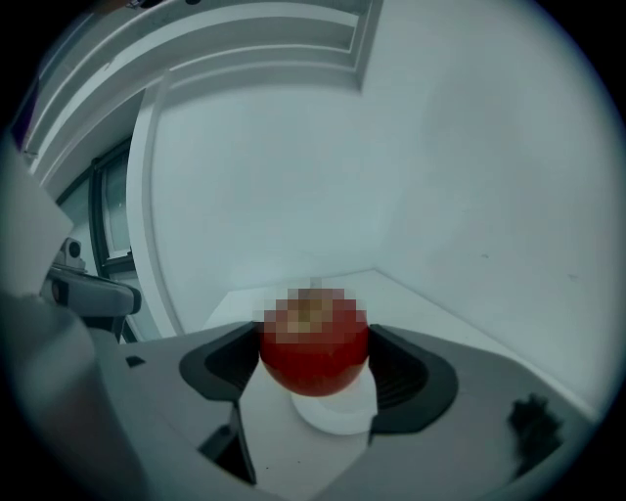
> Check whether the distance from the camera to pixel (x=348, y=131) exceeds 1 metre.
no
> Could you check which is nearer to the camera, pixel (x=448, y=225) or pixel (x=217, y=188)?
pixel (x=448, y=225)
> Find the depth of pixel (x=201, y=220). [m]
0.456
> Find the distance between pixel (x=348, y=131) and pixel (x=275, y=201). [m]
0.415
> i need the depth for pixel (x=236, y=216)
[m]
0.482
